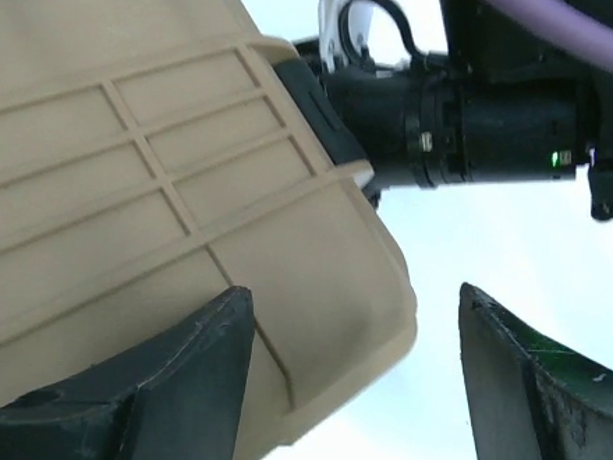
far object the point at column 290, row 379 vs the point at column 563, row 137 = point at column 563, row 137
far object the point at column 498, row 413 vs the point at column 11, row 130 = point at column 11, row 130
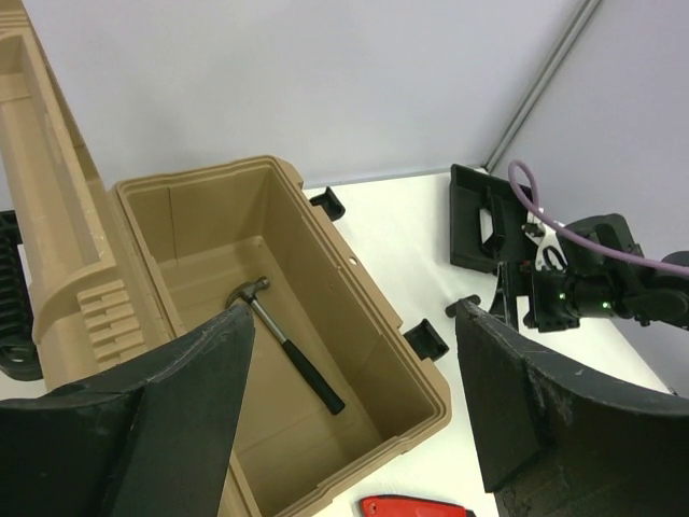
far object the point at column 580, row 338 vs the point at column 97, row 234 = point at column 580, row 338
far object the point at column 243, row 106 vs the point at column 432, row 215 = point at column 432, row 215
